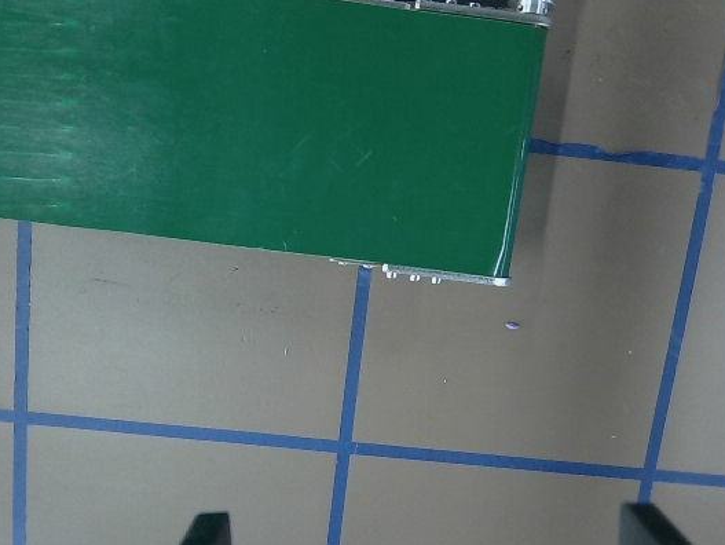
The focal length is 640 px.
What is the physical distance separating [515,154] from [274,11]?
0.532 ft

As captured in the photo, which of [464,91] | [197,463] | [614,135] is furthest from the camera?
[197,463]

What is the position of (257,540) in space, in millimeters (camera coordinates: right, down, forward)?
(-82, 211, 499)

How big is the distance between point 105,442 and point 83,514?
63mm

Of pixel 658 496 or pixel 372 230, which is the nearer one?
pixel 372 230

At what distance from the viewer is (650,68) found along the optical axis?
0.439m

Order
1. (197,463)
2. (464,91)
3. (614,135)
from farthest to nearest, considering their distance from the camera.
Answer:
(197,463) → (614,135) → (464,91)

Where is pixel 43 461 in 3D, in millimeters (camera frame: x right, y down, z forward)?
(-244, 145, 487)

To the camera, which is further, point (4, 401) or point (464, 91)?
point (4, 401)

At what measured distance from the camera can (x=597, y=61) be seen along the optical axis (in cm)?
43.9

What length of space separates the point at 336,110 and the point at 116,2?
0.455 feet

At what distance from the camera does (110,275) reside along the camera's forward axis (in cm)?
46.3

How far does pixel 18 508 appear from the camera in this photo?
1.621 ft

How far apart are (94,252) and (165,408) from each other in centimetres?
12.6

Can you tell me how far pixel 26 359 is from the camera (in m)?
0.474

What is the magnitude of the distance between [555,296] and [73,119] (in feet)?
1.118

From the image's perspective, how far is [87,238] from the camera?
1.505 feet

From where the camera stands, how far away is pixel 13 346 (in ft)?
1.548

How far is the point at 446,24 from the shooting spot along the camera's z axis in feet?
1.204

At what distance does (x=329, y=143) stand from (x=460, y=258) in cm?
10.4

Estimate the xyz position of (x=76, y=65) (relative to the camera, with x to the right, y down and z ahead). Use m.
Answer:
(-0.165, -0.120, 0.373)

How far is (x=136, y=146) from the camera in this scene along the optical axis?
0.379 m
